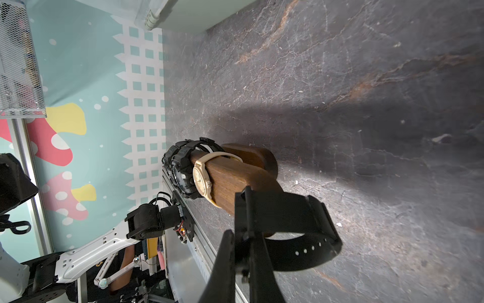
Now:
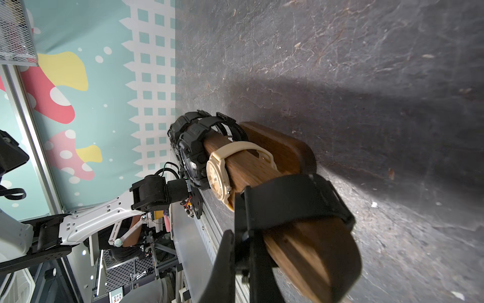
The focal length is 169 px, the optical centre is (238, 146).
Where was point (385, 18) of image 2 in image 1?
[281, 72]
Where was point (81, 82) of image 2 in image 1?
[80, 127]
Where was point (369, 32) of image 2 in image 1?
[276, 79]
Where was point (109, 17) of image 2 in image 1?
[107, 72]
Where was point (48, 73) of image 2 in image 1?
[51, 123]
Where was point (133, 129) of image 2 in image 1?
[127, 165]
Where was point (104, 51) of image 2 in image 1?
[102, 100]
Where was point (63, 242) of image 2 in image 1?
[59, 280]
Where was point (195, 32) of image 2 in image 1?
[179, 80]
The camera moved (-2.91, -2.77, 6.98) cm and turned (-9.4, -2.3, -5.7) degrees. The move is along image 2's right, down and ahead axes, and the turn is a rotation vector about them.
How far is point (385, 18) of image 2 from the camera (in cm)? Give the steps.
Same point in image 1: (281, 72)
Lens distortion: small, but non-square pixels can throw off triangulation
Depth by eye ≈ 11.2 cm
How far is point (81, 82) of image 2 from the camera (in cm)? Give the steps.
Same point in image 1: (80, 127)
Lens distortion: small
With the camera's turn undone = (80, 127) rotated by (9.4, 2.3, 5.7) degrees = (90, 84)
Shift in x = 90 - 81 = 9 px, too small to triangulate
Depth by eye ≈ 54.9 cm
